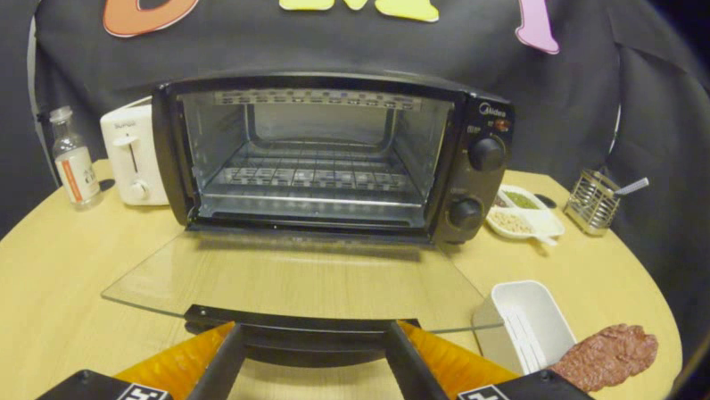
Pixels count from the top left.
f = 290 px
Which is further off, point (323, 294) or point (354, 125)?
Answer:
I'd go with point (354, 125).
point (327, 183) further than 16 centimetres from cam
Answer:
yes
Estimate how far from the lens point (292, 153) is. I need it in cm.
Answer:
Estimated at 43.4 centimetres.
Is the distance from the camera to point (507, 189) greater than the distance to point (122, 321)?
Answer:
yes
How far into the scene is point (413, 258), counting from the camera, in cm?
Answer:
About 31.6 centimetres from the camera.
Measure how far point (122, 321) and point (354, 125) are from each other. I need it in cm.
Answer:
Around 45.2 centimetres, point to point.
